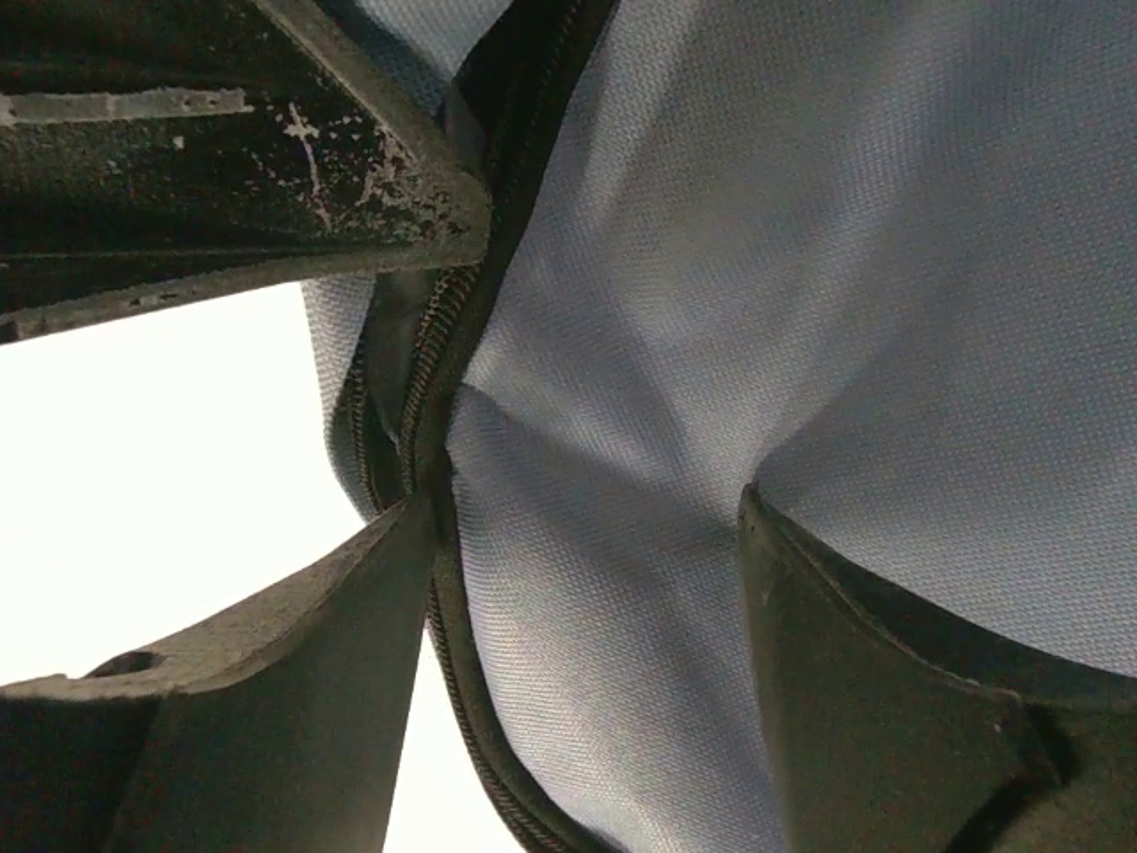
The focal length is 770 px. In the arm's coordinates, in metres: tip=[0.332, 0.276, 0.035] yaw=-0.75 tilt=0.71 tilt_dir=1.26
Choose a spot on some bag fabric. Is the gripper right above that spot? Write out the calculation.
Bag fabric: pixel (922, 283)
Going straight down, the gripper lands at: (585, 512)
Error right in the picture ≈ 0.056 m
Error up in the picture ≈ 0.045 m
Picture right, in the arm's axes = (cos(yaw), sin(yaw)) = (cos(-0.75), sin(-0.75)) = (0.732, -0.682)
Picture up, in the arm's axes = (-sin(yaw), cos(yaw)) = (0.682, 0.732)
Move = error right × picture right + error up × picture up = 0.056 × (0.732, -0.682) + 0.045 × (0.682, 0.732) = (0.072, -0.005) m
New position = tip + move = (0.332, 0.276) + (0.072, -0.005) = (0.404, 0.271) m
Distance to move = √(0.072² + (-0.005)²) = 0.072 m
Lined up (within 0.02 m)? 0.072 ≥ 0.02, so no
